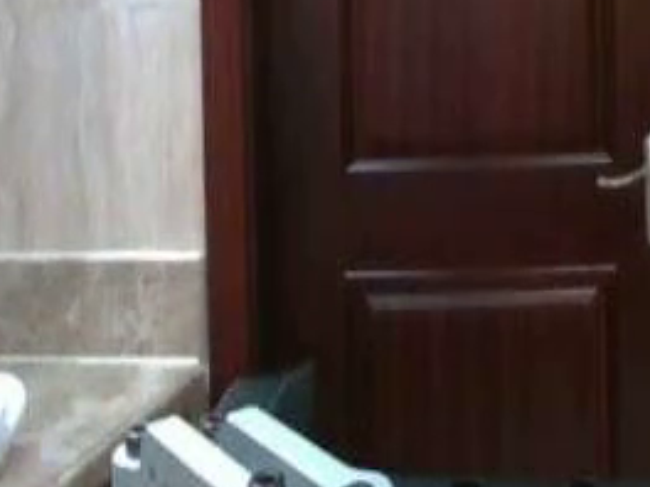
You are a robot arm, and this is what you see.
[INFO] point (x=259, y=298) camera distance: 129 centimetres
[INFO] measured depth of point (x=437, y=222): 131 centimetres
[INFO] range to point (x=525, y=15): 125 centimetres
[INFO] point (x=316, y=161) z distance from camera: 134 centimetres
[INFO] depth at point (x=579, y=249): 126 centimetres
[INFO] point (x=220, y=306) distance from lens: 127 centimetres
